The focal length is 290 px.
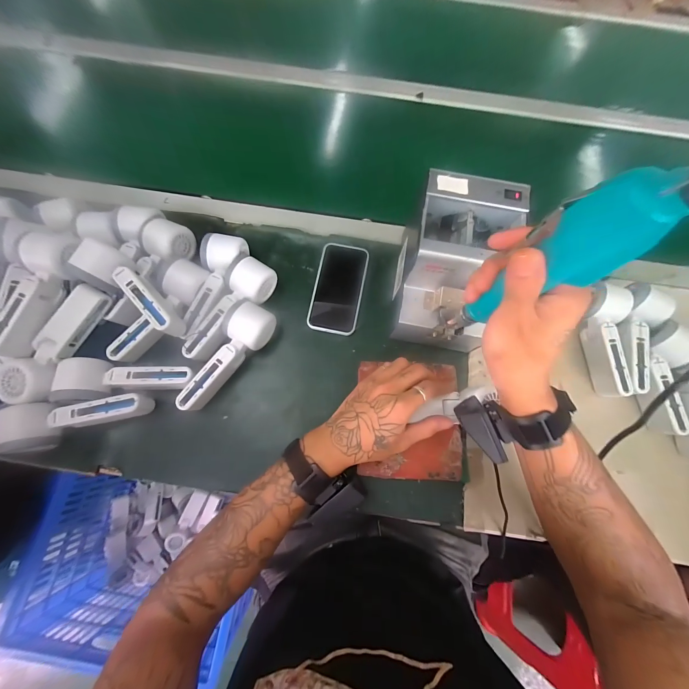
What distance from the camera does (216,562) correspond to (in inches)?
11.27

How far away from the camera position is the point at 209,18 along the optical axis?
96.1 cm

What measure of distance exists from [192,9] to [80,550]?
5.168ft

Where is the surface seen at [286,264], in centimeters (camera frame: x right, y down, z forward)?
(-9.5, -13.0, 47.3)

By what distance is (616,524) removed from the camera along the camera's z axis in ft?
0.83

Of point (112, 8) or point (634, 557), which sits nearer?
point (634, 557)

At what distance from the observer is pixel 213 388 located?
39.1cm

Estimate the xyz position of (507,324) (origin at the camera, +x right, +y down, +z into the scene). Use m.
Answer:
(0.128, -0.016, 0.229)

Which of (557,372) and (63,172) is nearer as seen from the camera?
(557,372)

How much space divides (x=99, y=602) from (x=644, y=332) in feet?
4.00

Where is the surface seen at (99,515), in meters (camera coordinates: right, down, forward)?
(-0.625, 0.436, 0.742)

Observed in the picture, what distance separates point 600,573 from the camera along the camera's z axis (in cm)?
26.0

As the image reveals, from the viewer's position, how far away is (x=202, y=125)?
974mm

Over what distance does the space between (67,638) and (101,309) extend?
74.0 centimetres

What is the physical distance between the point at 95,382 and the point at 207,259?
8.60 inches

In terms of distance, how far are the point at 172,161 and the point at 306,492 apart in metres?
1.09

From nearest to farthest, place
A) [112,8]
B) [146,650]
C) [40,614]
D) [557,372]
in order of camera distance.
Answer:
[146,650] < [557,372] < [40,614] < [112,8]

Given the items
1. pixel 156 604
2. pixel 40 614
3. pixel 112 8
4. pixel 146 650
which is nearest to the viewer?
pixel 146 650

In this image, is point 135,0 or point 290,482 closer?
point 290,482

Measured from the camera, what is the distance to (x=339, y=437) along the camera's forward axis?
0.32m

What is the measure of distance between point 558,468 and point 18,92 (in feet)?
3.65

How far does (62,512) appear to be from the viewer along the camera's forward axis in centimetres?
61.7

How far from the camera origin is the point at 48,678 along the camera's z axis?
838 millimetres
